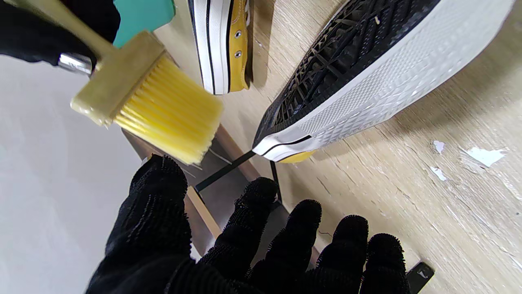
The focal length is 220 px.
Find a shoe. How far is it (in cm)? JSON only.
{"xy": [220, 15], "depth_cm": 20.9}
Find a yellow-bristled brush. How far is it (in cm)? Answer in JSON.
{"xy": [140, 95], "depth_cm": 14.4}
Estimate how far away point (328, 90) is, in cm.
10.4
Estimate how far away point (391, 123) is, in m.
0.167
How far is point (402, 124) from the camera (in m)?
0.160
